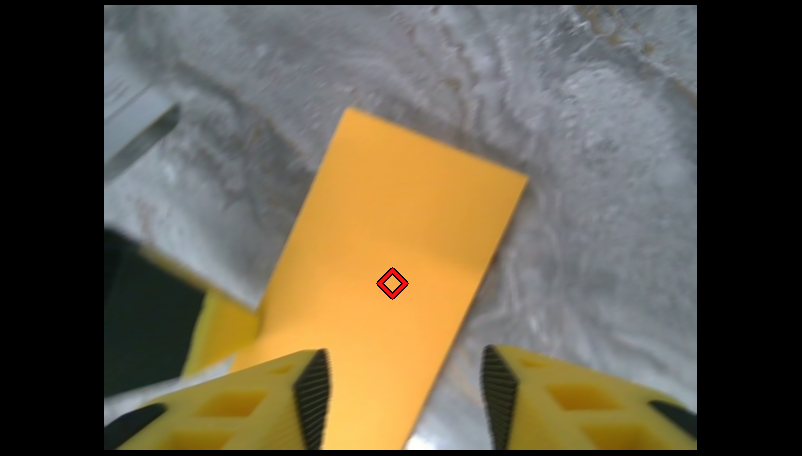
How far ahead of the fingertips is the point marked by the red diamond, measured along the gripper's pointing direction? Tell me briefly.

About 8.2 cm, forward only.

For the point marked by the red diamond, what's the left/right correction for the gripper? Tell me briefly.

Just about 0.5 cm to the left.

